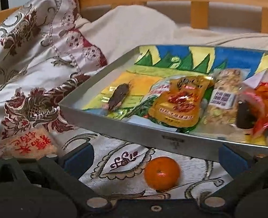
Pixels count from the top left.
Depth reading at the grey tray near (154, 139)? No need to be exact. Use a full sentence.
The grey tray near (154, 139) appears at a camera distance of 215 millimetres.
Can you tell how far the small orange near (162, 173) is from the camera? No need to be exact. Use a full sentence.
Seen from the camera, the small orange near (162, 173) lies at a depth of 175 millimetres.
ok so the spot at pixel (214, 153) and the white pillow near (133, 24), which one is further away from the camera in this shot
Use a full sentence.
Checking the spot at pixel (214, 153) against the white pillow near (133, 24), the farther from the camera turns out to be the white pillow near (133, 24).
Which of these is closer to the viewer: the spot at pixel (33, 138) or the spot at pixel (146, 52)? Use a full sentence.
Of the spot at pixel (33, 138) and the spot at pixel (146, 52), the lower depth value goes to the spot at pixel (33, 138).
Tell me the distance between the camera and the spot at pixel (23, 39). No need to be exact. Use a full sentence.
Along the camera's viewing axis, the spot at pixel (23, 39) is 435 millimetres out.
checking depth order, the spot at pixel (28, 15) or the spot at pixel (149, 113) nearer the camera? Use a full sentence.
Looking at the spot at pixel (28, 15) and the spot at pixel (149, 113), what sits nearer the lens is the spot at pixel (149, 113).
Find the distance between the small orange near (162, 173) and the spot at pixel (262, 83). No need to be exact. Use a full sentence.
Going straight from the small orange near (162, 173) to the spot at pixel (262, 83) covers 158 millimetres.
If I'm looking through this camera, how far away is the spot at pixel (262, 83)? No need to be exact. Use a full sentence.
Along the camera's viewing axis, the spot at pixel (262, 83) is 204 millimetres out.
